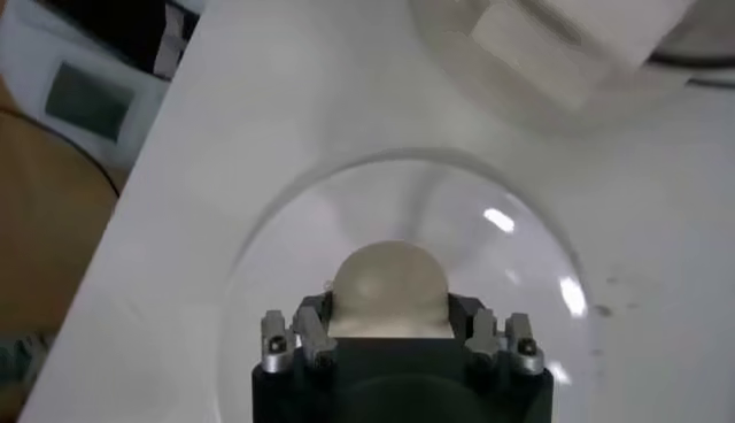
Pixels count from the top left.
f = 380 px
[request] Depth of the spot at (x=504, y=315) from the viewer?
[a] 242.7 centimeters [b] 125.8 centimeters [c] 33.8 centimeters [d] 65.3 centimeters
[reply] [c]
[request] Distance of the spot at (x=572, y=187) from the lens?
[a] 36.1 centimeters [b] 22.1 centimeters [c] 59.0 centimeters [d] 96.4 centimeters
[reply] [a]
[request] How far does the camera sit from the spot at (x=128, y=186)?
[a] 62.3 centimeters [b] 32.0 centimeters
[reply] [b]
